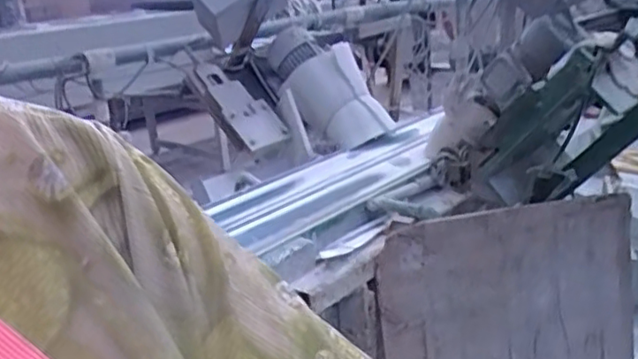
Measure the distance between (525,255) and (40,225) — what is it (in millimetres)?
1259

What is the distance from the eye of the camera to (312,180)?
5.706ft

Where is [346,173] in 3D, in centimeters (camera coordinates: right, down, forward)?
(7.7, -1.6, 173.6)

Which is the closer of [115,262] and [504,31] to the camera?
[115,262]

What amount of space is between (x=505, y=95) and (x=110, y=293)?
1370 millimetres

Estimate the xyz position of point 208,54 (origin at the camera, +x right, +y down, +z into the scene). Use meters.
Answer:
(-0.339, -0.385, 1.942)

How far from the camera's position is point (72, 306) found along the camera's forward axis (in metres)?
0.179

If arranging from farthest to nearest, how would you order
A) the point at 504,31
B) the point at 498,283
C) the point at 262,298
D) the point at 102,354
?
the point at 504,31
the point at 498,283
the point at 262,298
the point at 102,354

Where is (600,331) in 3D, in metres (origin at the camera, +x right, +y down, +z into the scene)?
(0.615, 0.331, 1.377)

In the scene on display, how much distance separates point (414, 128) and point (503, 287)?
29.62 inches

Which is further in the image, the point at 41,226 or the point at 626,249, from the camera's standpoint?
the point at 626,249

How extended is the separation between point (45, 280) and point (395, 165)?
1.535 metres

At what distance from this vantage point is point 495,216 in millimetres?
1285

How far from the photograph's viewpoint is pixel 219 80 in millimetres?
1888

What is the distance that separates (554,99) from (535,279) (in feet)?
1.311

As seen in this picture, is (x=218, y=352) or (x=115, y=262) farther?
(x=218, y=352)

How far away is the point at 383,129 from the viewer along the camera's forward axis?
183.9 centimetres

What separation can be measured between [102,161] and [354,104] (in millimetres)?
1686

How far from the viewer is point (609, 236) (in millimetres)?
1363

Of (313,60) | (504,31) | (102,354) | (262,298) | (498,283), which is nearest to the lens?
(102,354)

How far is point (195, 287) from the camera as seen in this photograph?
0.210 metres

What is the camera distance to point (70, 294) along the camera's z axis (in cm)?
18.0

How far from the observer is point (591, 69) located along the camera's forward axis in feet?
3.970
